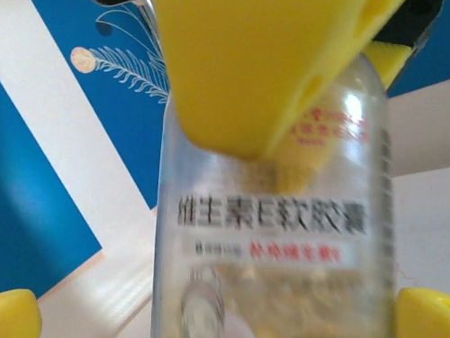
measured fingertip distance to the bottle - 0.035 m
